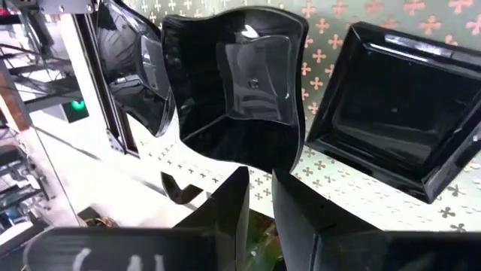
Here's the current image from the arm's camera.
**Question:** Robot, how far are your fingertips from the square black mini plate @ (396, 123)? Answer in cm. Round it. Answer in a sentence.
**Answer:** The fingertips are 7 cm from the square black mini plate.

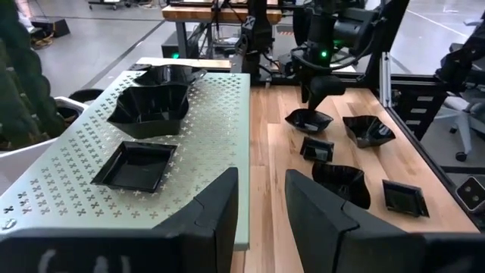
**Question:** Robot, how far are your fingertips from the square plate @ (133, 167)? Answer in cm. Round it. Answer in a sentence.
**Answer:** The fingertips are 19 cm from the square plate @ (133, 167).

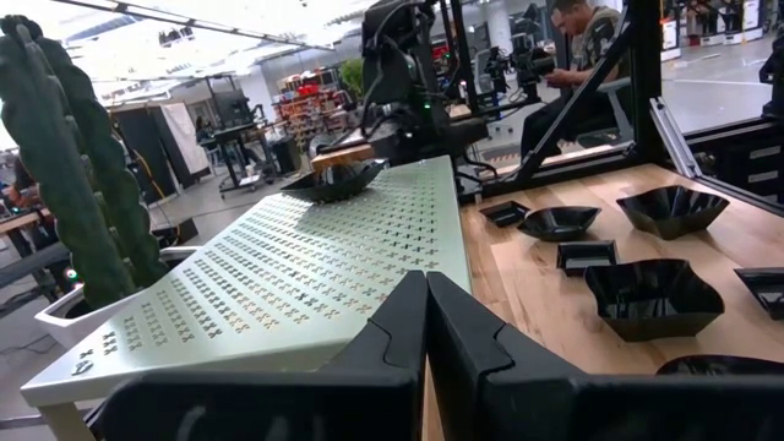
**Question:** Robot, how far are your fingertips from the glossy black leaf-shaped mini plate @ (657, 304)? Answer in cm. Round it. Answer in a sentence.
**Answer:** The fingertips are 44 cm from the glossy black leaf-shaped mini plate @ (657, 304).

